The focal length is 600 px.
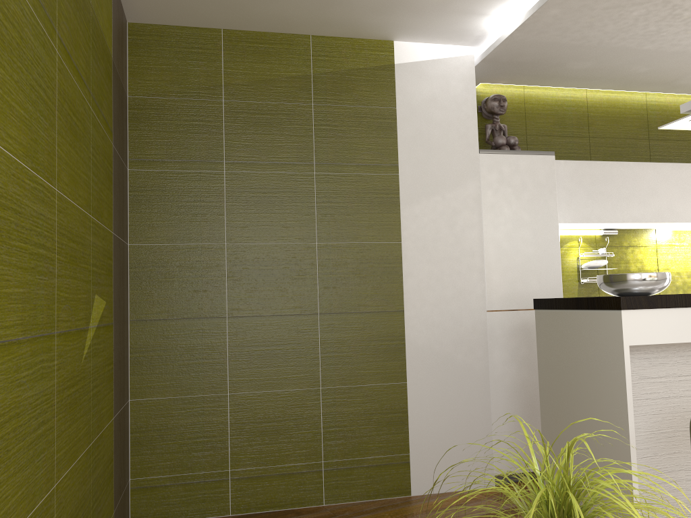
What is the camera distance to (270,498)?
3327mm

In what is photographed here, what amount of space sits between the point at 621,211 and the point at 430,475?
7.25 feet

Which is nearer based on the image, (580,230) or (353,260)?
(353,260)

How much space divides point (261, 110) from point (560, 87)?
228 centimetres

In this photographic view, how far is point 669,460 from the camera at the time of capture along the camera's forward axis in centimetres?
261

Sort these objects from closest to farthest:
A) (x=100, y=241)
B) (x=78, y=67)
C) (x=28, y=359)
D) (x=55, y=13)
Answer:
(x=28, y=359) < (x=55, y=13) < (x=78, y=67) < (x=100, y=241)

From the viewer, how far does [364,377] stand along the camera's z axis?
3498mm

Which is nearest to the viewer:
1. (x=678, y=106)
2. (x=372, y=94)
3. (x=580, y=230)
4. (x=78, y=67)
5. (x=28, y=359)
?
(x=28, y=359)

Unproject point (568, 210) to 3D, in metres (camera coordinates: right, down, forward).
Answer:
(1.50, -0.33, 4.04)

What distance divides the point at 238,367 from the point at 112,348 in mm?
826

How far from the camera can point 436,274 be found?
12.0 feet

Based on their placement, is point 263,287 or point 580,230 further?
point 580,230

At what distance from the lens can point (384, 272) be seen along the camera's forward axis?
358 cm

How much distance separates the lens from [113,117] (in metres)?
2.82

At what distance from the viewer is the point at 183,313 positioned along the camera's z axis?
330 cm

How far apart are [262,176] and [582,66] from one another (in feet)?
7.46

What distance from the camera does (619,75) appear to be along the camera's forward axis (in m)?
4.17

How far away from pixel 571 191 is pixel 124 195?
284cm

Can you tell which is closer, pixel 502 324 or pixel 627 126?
pixel 502 324

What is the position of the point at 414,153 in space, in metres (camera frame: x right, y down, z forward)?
(0.43, -0.65, 3.68)

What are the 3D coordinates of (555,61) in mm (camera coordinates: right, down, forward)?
(1368, -1285, 3895)

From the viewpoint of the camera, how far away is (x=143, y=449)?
320 cm

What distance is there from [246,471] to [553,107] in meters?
3.31
